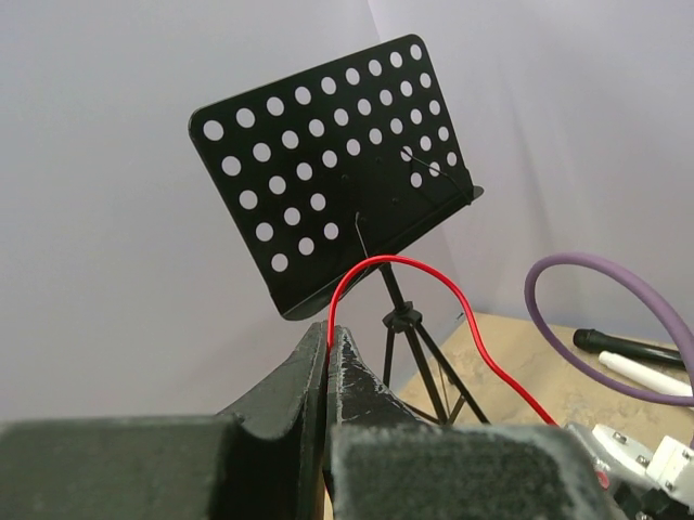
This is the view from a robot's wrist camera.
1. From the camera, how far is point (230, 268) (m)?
Approx. 0.749 m
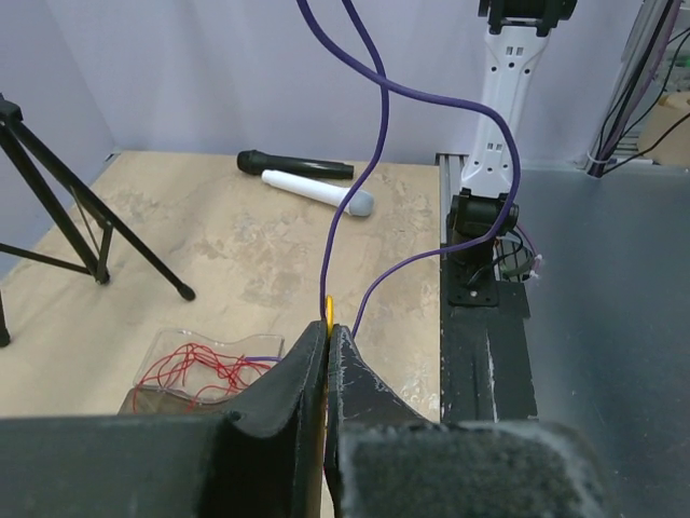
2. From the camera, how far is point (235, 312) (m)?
Approx. 0.616 m
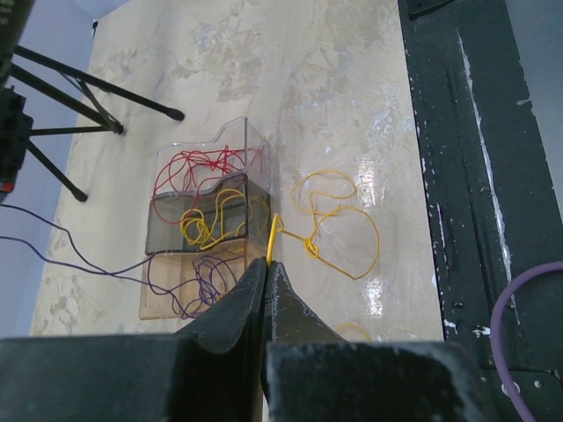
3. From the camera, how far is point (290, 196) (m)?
Approx. 0.450 m
